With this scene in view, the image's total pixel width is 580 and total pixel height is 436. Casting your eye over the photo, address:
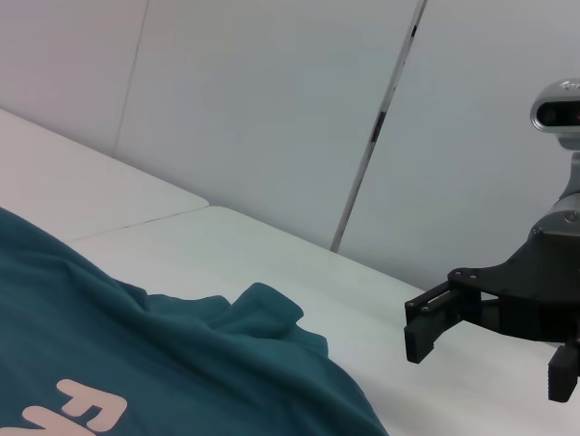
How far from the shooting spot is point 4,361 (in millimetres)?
368

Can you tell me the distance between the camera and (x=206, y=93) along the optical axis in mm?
846

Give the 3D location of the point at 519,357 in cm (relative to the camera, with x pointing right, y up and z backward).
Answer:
(25.3, -15.4, -65.1)

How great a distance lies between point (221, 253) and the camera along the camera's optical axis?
674mm

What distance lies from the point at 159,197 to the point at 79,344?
410mm

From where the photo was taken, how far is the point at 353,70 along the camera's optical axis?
2.537 ft

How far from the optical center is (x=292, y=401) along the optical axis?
0.411 metres

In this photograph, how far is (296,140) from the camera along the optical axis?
0.814 metres

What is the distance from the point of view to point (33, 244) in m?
0.515

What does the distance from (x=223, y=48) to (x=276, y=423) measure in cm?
58.1

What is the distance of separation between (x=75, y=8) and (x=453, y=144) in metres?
0.589

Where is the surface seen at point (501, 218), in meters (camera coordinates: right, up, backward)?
(0.267, -0.001, -0.745)

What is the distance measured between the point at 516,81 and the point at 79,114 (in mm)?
635

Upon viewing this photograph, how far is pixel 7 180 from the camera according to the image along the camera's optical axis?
2.222ft

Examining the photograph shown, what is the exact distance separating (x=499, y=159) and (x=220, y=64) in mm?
398

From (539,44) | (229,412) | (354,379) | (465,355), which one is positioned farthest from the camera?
(539,44)

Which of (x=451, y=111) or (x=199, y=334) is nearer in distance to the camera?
(x=199, y=334)

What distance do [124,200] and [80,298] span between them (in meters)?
0.301

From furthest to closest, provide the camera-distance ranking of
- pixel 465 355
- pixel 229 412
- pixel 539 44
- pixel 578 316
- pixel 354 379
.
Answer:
pixel 539 44 > pixel 465 355 > pixel 354 379 > pixel 229 412 > pixel 578 316

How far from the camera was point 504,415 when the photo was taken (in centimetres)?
51.1

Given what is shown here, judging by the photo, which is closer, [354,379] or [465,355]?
[354,379]

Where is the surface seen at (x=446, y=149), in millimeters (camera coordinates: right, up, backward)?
(200, 87, -753)

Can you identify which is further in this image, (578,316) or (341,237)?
(341,237)
